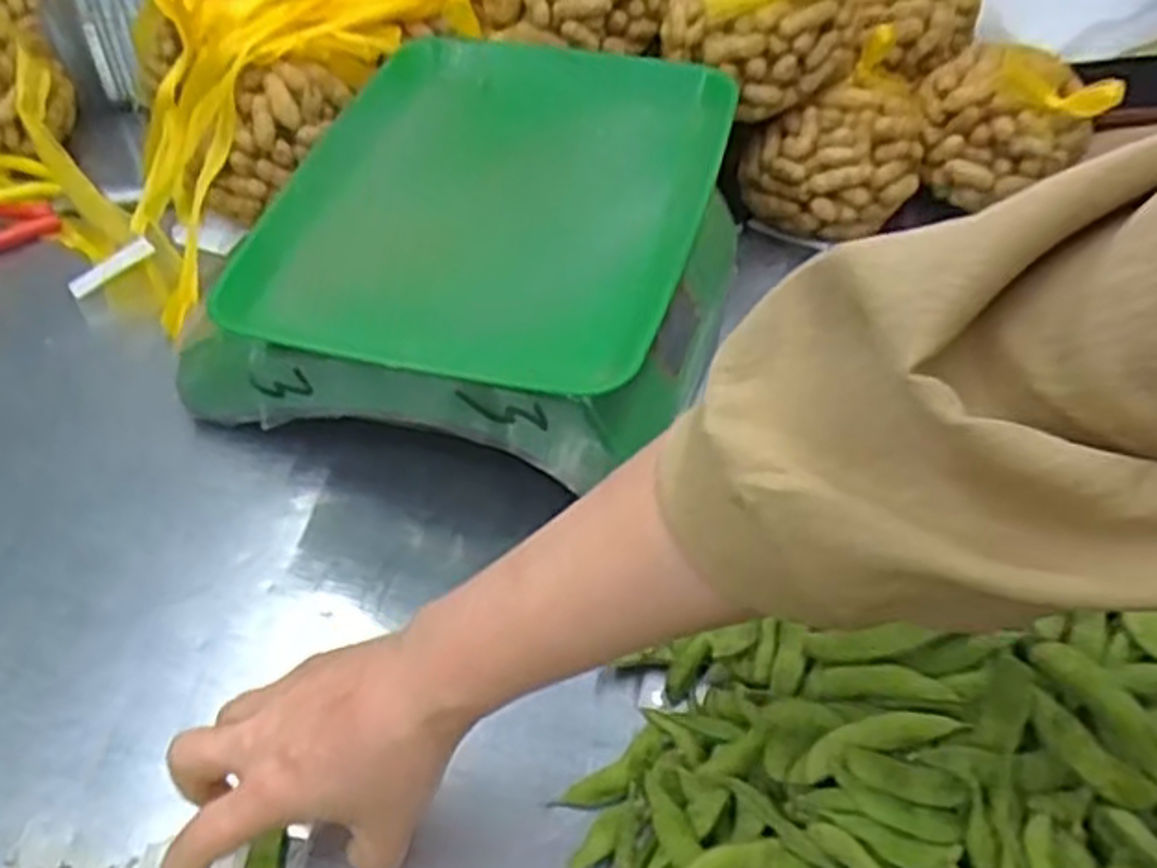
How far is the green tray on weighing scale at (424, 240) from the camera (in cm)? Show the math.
Edge pixels: (216, 275), (734, 272)
Real size: about 30.5 cm
Apparent size = sqrt((734 - 216)^2 + (275 - 272)^2) = 518 px
Focal length: about 1060 px
Distance = focal length * real size / apparent size = 1060 * 30.5 / 518 = 62.4 cm
